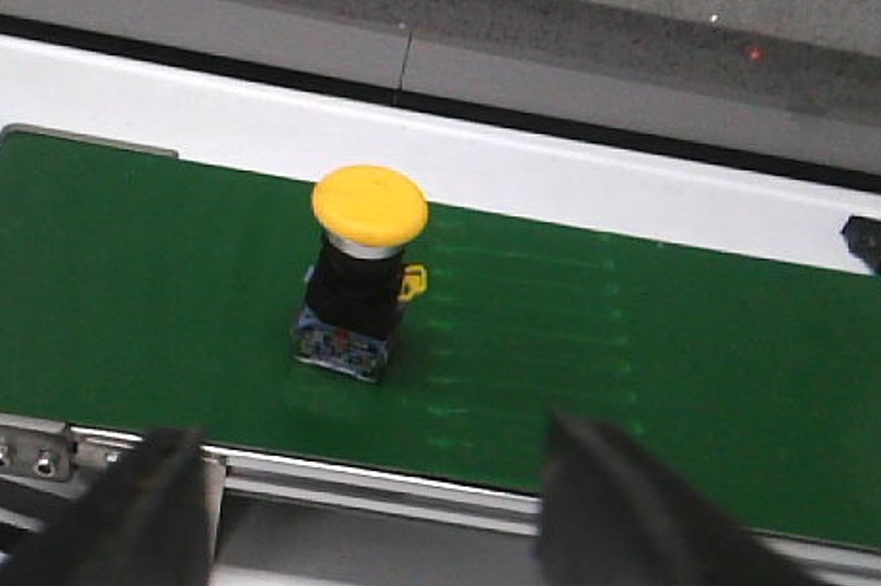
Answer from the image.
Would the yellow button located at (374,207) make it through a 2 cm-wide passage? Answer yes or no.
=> No.
